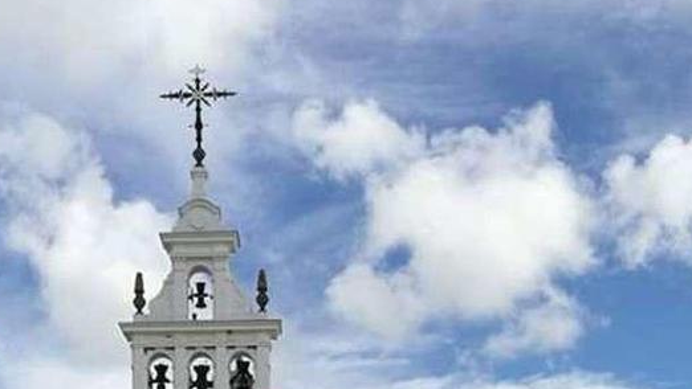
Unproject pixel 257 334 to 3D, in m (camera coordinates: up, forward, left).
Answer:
(-2.55, 33.52, 1.61)

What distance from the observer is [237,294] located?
3439cm

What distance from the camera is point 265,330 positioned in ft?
110

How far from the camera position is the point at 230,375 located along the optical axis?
33863 mm

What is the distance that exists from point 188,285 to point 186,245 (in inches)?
30.2

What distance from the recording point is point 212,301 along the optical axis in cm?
3440

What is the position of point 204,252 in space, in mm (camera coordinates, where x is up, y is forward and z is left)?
(-1089, 34721, 2667)

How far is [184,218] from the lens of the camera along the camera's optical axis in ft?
115

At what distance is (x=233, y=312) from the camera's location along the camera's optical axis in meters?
34.1

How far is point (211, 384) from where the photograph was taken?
112ft

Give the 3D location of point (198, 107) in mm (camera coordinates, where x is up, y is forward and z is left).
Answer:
(1650, 34945, 2808)

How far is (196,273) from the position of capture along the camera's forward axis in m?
34.9

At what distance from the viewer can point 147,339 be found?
111 feet
